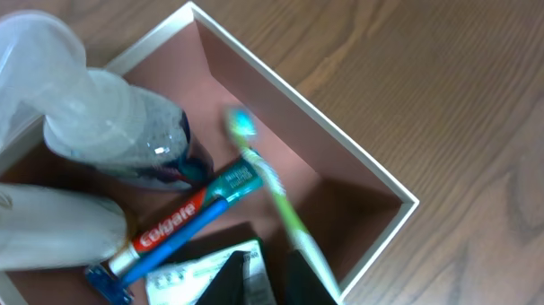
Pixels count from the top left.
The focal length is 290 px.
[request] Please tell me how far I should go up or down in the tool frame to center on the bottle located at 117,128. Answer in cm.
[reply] 2.6 centimetres up
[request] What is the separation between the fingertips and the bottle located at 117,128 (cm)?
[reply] Around 9.2 centimetres
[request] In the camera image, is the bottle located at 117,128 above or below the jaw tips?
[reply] Above
